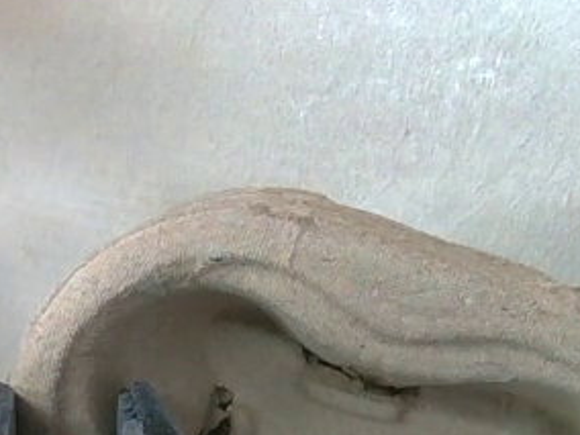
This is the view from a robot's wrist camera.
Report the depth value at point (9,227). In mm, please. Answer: 296 mm
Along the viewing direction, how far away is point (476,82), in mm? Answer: 226 mm
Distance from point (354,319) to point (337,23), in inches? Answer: 5.1 in
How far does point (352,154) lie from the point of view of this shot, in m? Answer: 0.240 m
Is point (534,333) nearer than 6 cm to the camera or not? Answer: no
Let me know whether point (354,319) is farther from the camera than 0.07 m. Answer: yes
